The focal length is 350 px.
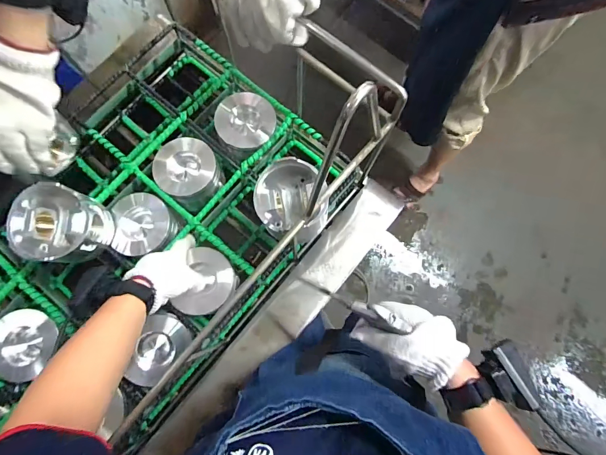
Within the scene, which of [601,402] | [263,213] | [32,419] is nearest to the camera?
[32,419]

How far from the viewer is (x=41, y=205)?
20.83 inches

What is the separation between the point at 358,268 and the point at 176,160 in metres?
0.90

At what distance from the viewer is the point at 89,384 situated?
1.248 ft

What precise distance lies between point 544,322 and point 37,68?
5.360 feet

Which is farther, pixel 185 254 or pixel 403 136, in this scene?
pixel 403 136

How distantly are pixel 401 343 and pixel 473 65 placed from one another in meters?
0.71

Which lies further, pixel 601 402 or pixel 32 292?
pixel 601 402

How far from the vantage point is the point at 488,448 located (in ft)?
1.20

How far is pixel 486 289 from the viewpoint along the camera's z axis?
132.6 cm

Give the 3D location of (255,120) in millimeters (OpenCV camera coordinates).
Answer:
(-87, -196, 640)

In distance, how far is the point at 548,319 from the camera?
4.301ft

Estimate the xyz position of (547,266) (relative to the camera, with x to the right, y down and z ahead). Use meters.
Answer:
(0.951, 0.151, 1.352)

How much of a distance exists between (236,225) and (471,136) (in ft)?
2.45

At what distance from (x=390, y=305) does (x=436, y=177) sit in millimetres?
992

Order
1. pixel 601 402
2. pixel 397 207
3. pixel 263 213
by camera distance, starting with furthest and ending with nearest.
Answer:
pixel 601 402 > pixel 397 207 > pixel 263 213

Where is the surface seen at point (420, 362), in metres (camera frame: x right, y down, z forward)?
(0.132, 0.152, 0.392)

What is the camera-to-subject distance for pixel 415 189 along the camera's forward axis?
1.34 meters

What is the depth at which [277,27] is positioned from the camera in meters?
0.42

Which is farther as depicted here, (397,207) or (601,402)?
(601,402)

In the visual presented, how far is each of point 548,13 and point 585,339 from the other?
3.832 ft

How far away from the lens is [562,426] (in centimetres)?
125.5

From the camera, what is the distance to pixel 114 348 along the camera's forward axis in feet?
1.35
